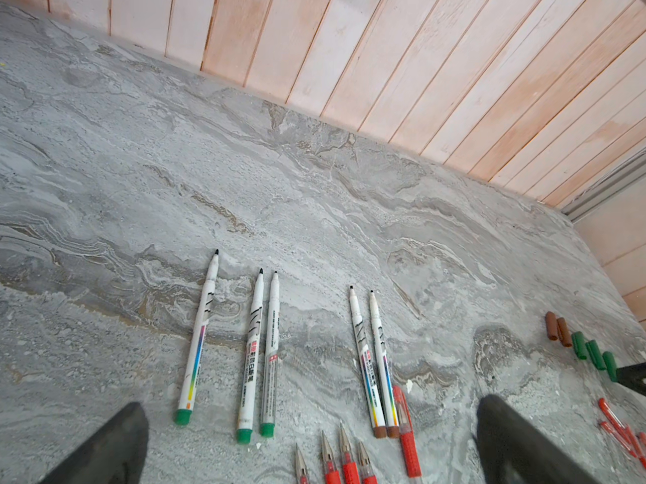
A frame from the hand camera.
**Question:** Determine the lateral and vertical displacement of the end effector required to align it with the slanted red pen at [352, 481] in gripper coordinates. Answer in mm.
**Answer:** 29 to the right; 181 down

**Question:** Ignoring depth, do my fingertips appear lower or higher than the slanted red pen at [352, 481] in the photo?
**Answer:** higher

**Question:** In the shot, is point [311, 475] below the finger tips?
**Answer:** yes

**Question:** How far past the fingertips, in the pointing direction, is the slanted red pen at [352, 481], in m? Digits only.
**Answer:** 0.076

